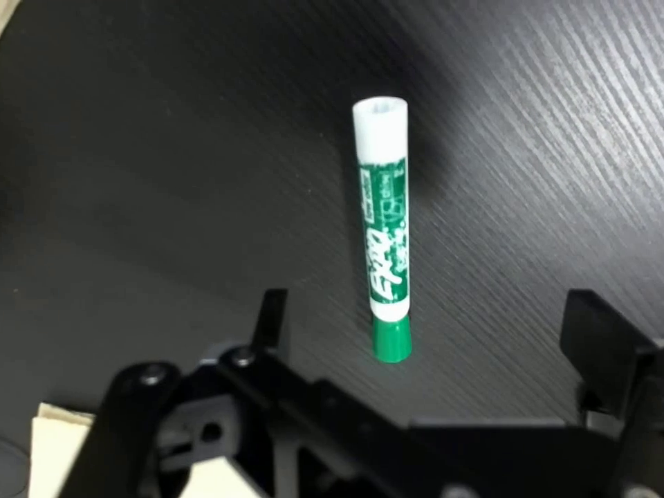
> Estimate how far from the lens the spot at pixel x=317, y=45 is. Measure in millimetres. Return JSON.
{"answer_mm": 171}
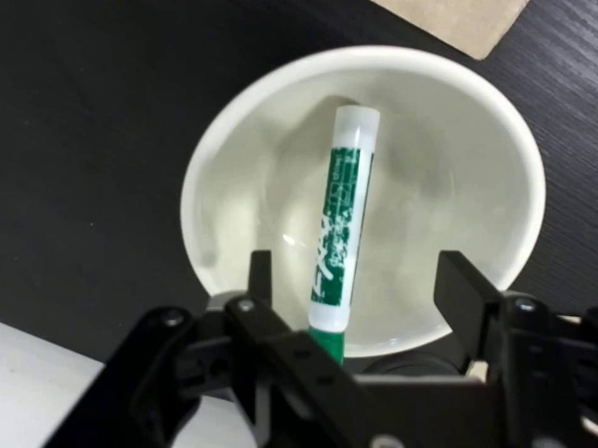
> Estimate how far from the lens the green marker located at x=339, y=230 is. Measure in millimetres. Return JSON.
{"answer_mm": 191}
